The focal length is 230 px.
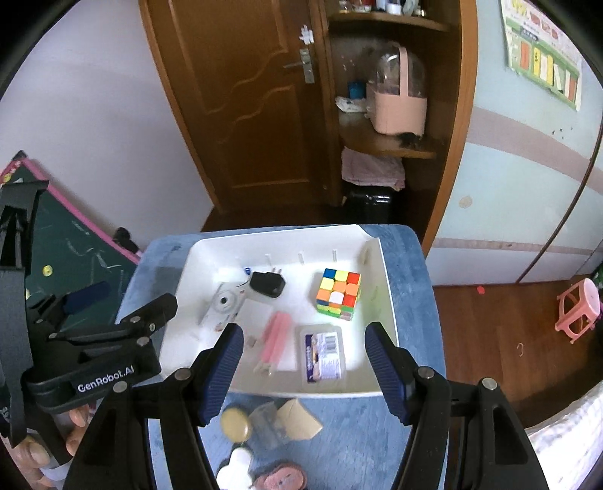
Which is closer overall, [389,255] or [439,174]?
[389,255]

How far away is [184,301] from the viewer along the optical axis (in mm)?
327

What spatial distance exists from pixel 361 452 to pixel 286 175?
4.466 ft

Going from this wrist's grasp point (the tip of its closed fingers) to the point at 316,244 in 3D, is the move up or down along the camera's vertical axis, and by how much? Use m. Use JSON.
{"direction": "up", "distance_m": 0.073}

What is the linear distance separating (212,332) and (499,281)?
1364mm

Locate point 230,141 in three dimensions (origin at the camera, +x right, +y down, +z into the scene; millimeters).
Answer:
(-428, -714, 1144)

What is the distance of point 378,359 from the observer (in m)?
0.092

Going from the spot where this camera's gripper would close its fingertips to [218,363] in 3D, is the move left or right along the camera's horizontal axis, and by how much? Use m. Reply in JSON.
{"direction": "left", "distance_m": 0.035}

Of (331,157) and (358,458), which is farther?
(331,157)

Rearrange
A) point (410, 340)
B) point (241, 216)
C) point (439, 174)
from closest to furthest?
point (410, 340) → point (439, 174) → point (241, 216)

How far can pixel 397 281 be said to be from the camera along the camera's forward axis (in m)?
0.368

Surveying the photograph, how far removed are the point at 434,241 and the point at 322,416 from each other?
2.493 feet

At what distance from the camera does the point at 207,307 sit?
0.387 metres

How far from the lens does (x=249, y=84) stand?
864 millimetres

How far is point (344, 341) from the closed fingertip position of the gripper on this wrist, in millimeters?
216

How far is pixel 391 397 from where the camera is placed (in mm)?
74

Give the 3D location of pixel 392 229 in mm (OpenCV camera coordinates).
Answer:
(173, -73, 436)

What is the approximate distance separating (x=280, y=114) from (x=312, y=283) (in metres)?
1.020

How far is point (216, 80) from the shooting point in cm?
83.2

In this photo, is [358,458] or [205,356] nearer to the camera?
[205,356]

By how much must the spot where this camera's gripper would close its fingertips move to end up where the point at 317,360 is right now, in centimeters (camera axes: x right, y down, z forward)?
(1.6, 8.4, 15.4)

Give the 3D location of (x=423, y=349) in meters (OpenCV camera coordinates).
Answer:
(0.175, 0.123, 0.296)

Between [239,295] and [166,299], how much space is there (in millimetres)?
239

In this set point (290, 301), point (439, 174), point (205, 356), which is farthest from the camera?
point (439, 174)

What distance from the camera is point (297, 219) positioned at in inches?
56.45

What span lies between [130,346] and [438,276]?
113.3cm

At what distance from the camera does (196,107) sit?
37.54 inches
